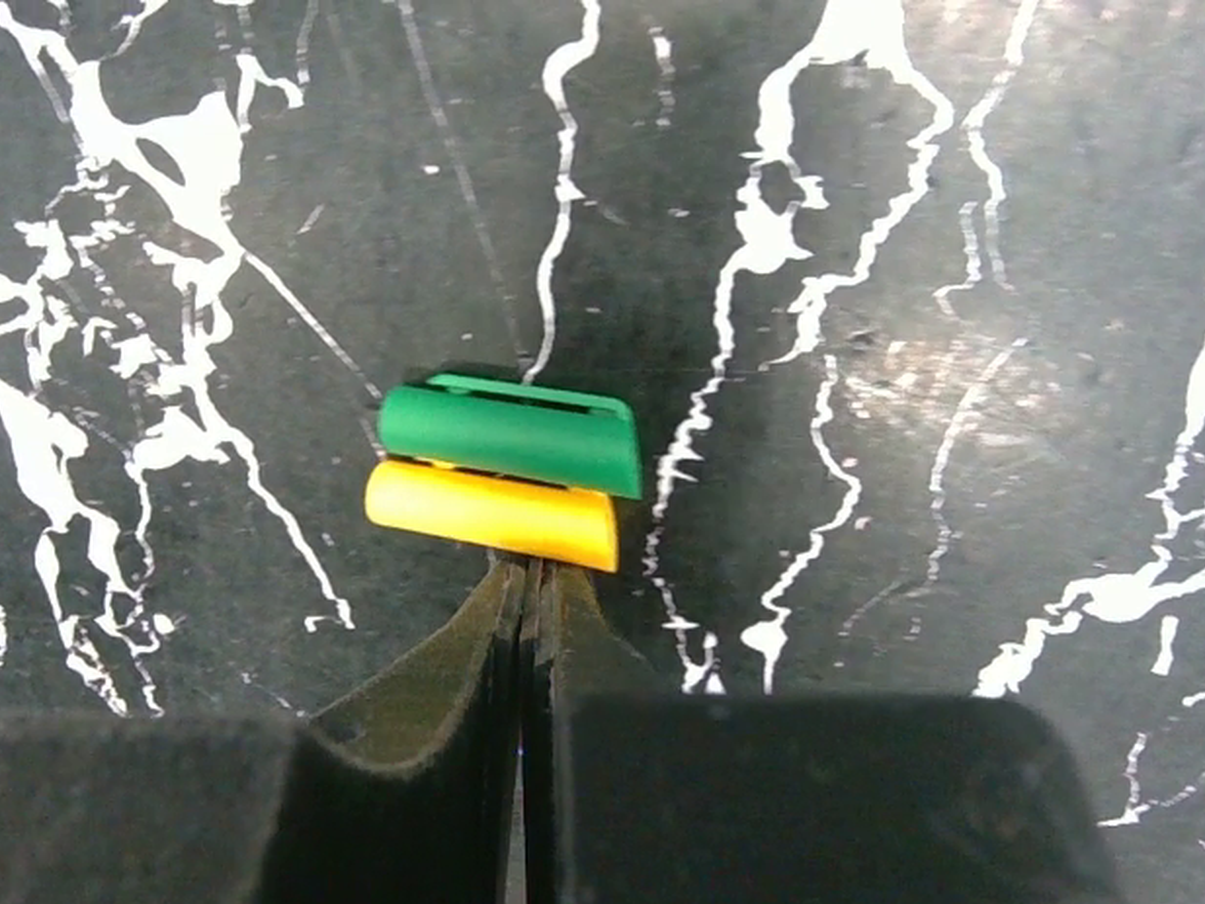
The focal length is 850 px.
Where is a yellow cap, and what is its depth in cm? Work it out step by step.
Location: (547, 522)
Edge pixels: (367, 483), (615, 535)
Apparent span = sqrt((615 - 367)^2 + (535 - 483)^2) = 253 px
True span ≈ 4.2 cm
Distance = focal length * true span / apparent span = 850 * 4.2 / 253 = 14.1 cm
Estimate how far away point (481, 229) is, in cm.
12.6
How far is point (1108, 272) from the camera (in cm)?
11.3
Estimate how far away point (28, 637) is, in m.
0.186
